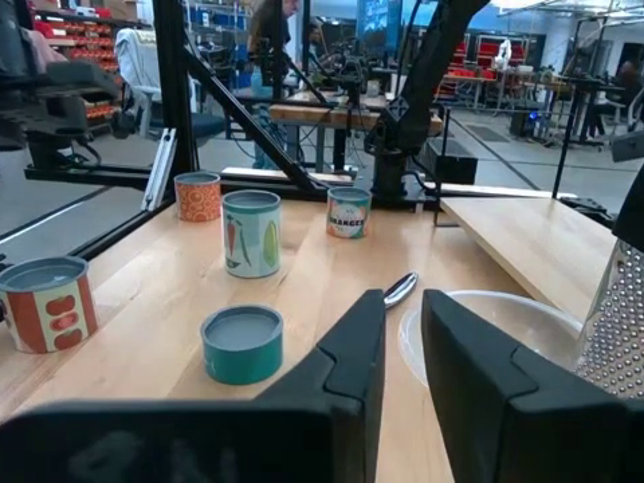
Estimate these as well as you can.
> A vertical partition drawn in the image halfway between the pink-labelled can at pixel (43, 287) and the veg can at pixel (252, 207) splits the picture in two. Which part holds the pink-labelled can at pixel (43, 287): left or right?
left
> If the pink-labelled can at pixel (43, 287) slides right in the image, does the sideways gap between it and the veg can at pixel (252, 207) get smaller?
yes
